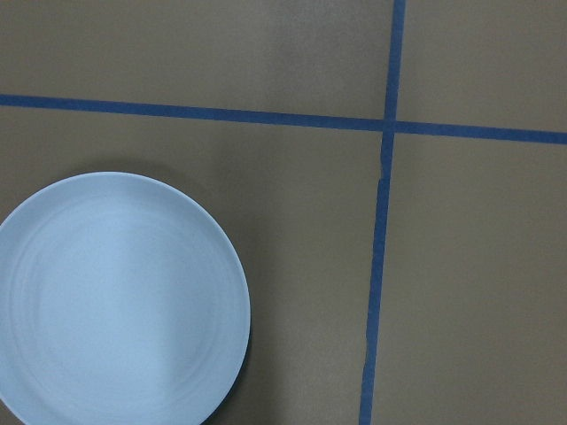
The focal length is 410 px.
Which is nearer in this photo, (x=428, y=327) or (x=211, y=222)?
(x=211, y=222)

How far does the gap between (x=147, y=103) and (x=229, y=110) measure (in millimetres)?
72

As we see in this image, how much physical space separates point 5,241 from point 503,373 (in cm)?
42.8

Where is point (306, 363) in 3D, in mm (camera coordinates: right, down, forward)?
(18, 130, 349)

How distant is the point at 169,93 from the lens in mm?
354

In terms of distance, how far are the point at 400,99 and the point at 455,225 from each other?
11.6 centimetres

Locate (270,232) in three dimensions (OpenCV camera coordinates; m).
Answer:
(-0.012, 0.018, 0.351)

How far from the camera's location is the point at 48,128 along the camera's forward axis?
35.7 cm

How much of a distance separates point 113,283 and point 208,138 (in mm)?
149

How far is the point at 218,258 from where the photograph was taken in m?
0.336

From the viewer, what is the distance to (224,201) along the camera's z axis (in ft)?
1.157

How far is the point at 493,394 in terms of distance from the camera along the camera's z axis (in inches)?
13.54

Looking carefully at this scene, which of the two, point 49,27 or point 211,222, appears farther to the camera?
point 49,27

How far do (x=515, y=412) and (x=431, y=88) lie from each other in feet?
0.924

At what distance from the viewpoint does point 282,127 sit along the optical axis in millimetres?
350

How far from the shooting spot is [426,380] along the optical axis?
345 mm

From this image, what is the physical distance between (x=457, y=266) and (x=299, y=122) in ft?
0.593

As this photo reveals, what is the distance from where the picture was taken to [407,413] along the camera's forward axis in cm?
34.6

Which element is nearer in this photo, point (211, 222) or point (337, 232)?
point (211, 222)

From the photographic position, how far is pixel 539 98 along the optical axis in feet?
1.125

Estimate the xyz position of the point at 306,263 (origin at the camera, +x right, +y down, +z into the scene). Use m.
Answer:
(0.019, 0.045, 0.350)
